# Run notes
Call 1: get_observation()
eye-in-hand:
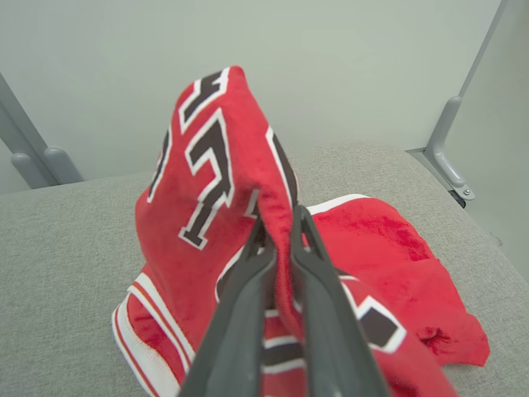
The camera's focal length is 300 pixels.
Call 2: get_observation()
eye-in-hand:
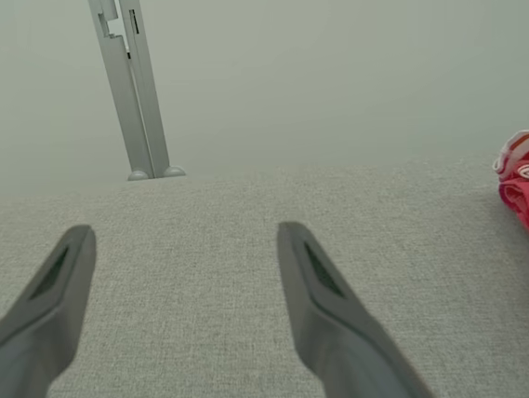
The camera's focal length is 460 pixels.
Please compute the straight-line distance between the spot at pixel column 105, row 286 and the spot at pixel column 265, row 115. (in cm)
Around 49.4cm, point to point.
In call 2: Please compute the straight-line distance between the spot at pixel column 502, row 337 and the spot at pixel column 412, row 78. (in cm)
approx 52.9cm
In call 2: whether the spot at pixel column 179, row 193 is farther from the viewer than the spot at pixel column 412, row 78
No
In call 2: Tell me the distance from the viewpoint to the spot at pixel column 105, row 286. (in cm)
Close to 30.0cm.
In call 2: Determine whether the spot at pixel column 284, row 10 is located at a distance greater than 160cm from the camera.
No
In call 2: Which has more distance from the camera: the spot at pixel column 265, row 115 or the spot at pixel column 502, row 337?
I'd go with the spot at pixel column 265, row 115.
